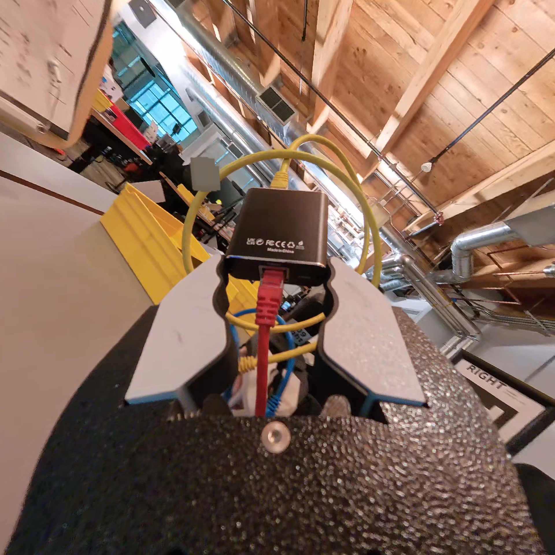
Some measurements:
- Does the black switch at pixel x=277, y=229 appear deeper in the image than the spot at pixel x=138, y=274? (Y/N)
- N
- Which one is deeper in the image, the spot at pixel x=394, y=68 or the spot at pixel x=514, y=235?
- the spot at pixel x=394, y=68
- How far does the spot at pixel x=241, y=48 lie from the point of view of this shot in meters?
- 4.49 meters
- Quick one: depth of the spot at pixel x=80, y=139 in meters?
- 3.71 meters
- How much distance lies between the spot at pixel x=438, y=220 and the black switch at pixel x=277, y=229, point to point in meters?
- 3.44 meters
- What distance separates the spot at pixel x=138, y=274 from the spot at pixel x=514, y=235 in meters?
- 2.84 meters
- From the viewpoint of this shot, is the spot at pixel x=353, y=147 under 1.9 meters away? (Y/N)
- N
